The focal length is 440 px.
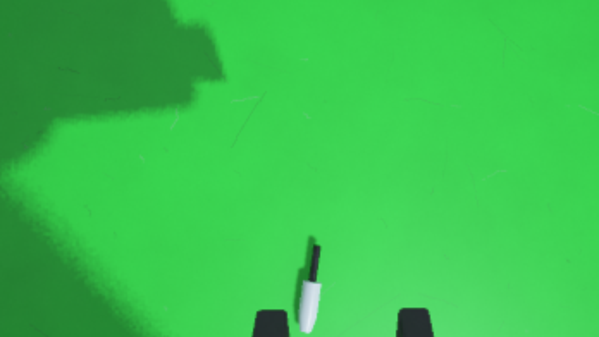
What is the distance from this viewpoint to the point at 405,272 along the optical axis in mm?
222

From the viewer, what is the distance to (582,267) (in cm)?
22.9

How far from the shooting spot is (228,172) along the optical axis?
219 millimetres

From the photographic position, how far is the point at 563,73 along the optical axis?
0.777 ft

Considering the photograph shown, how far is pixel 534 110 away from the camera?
0.234 m

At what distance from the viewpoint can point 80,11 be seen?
0.722 feet

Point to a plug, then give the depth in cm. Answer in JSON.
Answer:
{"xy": [310, 294], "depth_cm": 20.9}

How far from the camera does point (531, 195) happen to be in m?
0.230

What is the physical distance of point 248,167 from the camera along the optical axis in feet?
0.723
